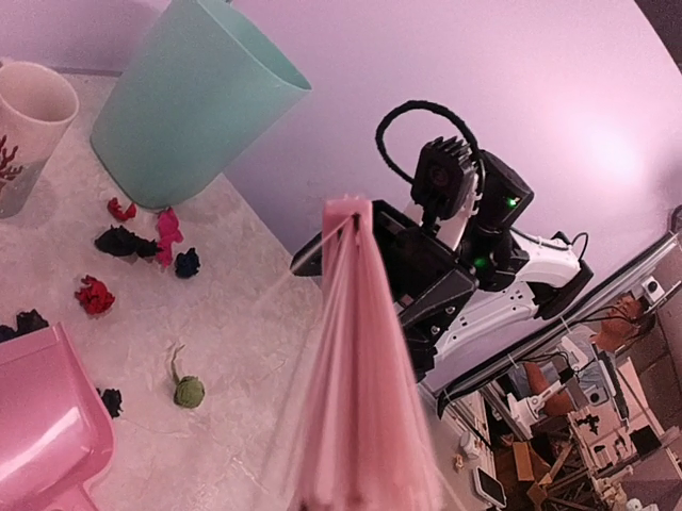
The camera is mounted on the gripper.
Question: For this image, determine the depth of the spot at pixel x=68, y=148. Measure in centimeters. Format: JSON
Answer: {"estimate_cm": 40.5}

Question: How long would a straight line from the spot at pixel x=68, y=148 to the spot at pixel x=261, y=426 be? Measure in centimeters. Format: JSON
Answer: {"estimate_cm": 44.7}

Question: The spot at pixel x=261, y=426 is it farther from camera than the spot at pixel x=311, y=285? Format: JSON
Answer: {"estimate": false}

